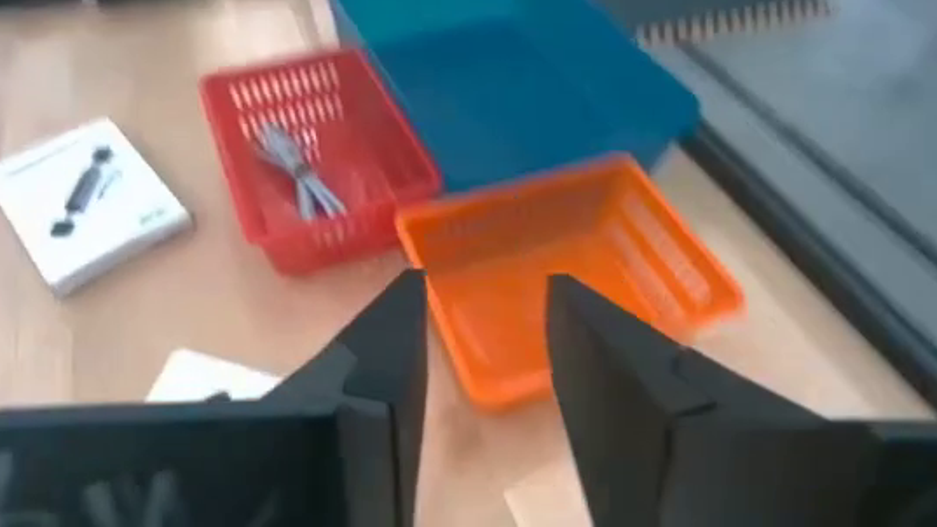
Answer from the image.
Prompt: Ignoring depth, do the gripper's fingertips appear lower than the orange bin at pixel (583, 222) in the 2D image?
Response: Yes.

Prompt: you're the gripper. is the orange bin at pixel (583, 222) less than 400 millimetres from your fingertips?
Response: Yes.

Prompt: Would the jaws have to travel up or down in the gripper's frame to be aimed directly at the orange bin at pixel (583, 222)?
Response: Down.

